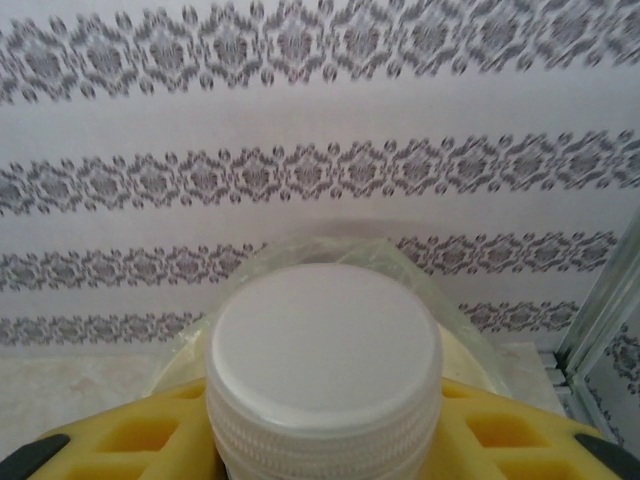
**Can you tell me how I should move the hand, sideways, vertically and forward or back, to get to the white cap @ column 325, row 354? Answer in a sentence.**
The fingertips need to go 0.0 centimeters right, 2.7 centimeters up and 1.8 centimeters back.

